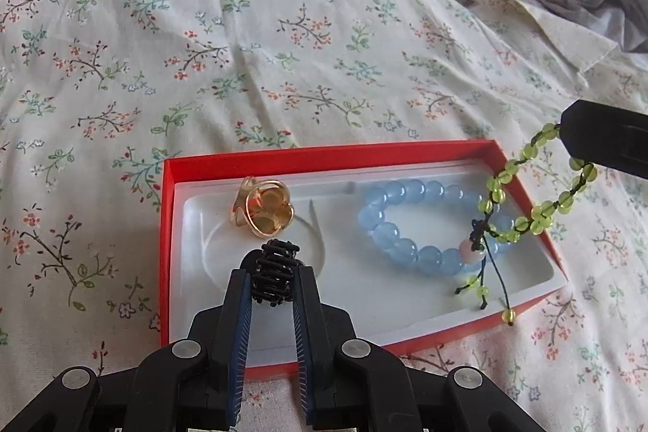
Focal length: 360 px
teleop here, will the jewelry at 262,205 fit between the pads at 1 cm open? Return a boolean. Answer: False
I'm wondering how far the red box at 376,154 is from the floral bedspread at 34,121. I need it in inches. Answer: That's roughly 10.4 in.
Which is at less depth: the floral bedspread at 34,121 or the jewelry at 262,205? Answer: The closer one is the jewelry.
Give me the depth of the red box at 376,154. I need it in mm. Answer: 171 mm from the camera.
